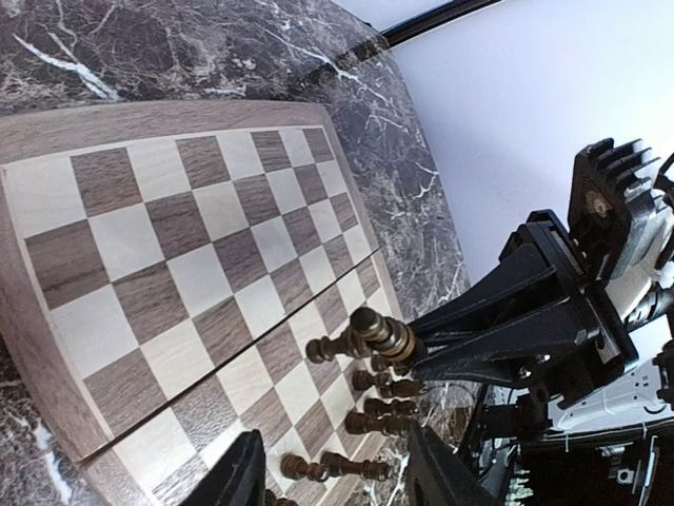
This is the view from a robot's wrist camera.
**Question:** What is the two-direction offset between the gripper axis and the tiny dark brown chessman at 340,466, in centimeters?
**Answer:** right: 0.5 cm, down: 11.9 cm

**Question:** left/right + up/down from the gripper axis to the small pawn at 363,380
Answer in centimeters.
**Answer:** right: 2.3 cm, down: 10.0 cm

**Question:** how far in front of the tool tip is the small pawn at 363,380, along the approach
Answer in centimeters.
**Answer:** about 13.2 cm

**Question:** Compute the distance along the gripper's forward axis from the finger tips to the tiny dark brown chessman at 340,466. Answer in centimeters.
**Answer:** about 6.9 cm

